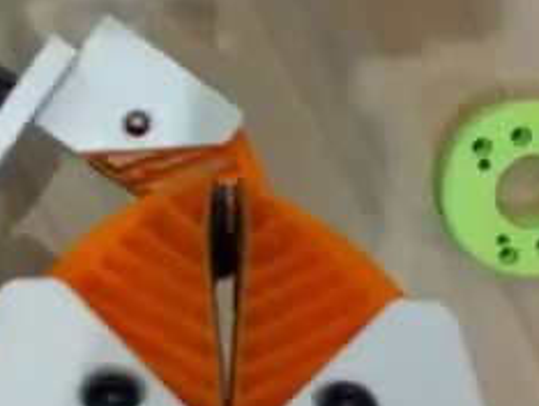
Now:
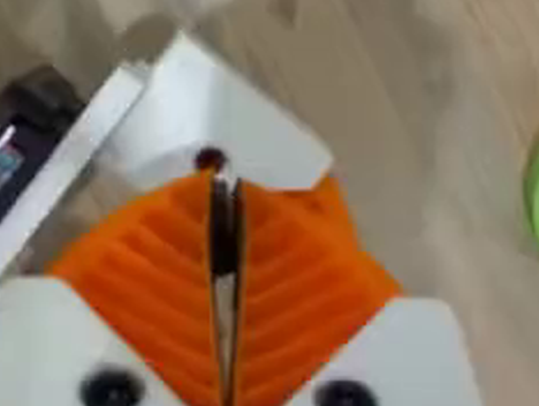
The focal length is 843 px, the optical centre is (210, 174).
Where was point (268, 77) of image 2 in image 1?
hidden
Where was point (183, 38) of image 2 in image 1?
[107, 17]
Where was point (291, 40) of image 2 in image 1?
[214, 58]
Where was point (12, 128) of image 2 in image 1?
out of view
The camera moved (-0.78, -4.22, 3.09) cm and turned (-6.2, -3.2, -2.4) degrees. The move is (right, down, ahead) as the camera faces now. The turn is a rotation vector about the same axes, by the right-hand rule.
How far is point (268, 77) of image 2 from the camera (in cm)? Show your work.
In image 1: hidden, so can't triangulate
Depth by eye ≈ 38.9 cm
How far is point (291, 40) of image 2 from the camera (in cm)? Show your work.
In image 1: (214, 58)
Lens distortion: small
With the camera's turn undone = (214, 58) rotated by (6.2, 3.2, 2.4) degrees = (269, -36)
Disparity in y = -36 − 40 = -76 px
Pixels from centre = -36 − 174 = -210 px
Depth = (focal length × move down − pixels from centre × move ahead) / disparity = (843 × (-4.22) − (-210) × 3.09) / (-76) = (-3557.46 − (-648.9)) / (-76) = -2908.56 / (-76) = 38.3 cm
